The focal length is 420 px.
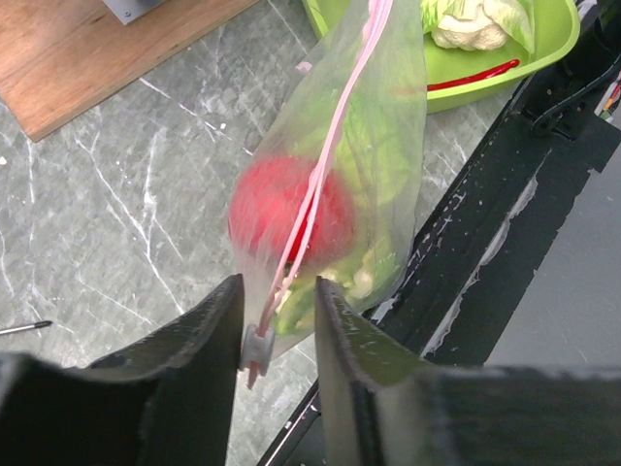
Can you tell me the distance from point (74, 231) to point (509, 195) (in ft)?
1.591

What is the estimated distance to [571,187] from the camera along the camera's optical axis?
0.479 m

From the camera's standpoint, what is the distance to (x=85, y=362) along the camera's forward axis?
41.0 centimetres

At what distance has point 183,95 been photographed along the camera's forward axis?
0.504 m

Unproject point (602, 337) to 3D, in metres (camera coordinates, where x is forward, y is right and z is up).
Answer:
(0.431, 0.297, -0.106)

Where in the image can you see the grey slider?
(257,346)

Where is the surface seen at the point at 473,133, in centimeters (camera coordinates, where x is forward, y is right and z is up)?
(49.9, 19.2, 11.7)

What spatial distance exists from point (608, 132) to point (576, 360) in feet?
0.891

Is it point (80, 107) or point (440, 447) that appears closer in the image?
point (440, 447)

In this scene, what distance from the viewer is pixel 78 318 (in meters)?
0.422

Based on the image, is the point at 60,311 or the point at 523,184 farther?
the point at 523,184

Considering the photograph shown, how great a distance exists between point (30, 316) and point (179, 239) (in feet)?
0.558

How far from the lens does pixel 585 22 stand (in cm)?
50.2

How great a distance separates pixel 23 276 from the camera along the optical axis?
43.3 cm

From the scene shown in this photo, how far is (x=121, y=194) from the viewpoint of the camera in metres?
0.463

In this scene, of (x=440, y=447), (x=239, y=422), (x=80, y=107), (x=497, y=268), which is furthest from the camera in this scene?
(x=80, y=107)

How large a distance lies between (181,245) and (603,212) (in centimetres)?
46.6

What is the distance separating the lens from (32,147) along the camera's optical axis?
1.566 feet
